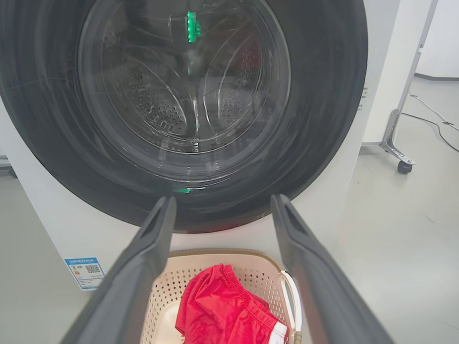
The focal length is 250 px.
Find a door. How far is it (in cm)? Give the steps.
Pixel: (324, 108)
Edge pixels: (5, 108), (357, 108)
Apparent span = 357 − 5 = 352 px
Actual span ≈ 44.6 cm
Distance = focal length × actual span ÷ apparent span = 250 × 44.6 ÷ 352 = 31.7 cm
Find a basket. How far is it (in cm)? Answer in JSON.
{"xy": [171, 283], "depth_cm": 49.8}
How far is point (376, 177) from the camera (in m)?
0.964
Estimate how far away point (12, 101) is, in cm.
28.9
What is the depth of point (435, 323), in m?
0.488
